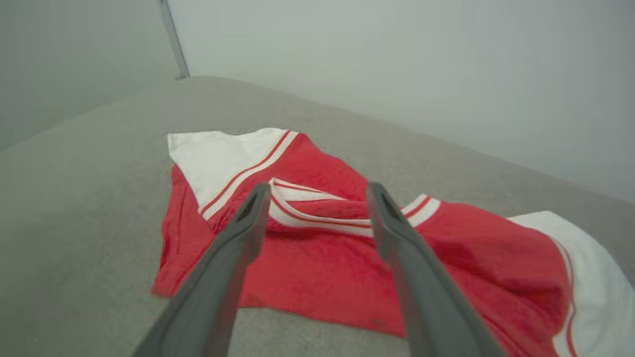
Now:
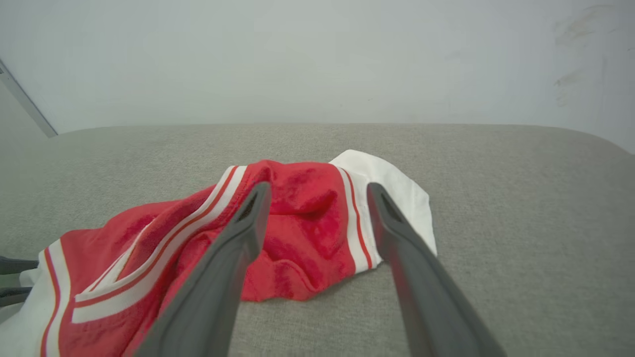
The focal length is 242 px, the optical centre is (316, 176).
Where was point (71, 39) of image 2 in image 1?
out of view
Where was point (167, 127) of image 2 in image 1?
[303, 101]
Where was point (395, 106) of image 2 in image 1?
[550, 149]
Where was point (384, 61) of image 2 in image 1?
[563, 97]
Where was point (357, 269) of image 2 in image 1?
out of view
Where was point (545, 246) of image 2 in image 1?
out of view
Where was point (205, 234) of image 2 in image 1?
hidden
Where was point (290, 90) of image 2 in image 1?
[432, 97]
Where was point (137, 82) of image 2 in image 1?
[276, 46]
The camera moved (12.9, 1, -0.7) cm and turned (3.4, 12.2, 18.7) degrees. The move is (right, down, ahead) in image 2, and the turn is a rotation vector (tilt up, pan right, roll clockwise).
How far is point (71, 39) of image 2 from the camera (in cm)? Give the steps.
Same point in image 1: out of view, so can't triangulate
Depth ~ 56.9 cm
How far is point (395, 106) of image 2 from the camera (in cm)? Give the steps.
Same point in image 1: (550, 149)
Lens distortion: too large to triangulate
Depth ~ 52.3 cm
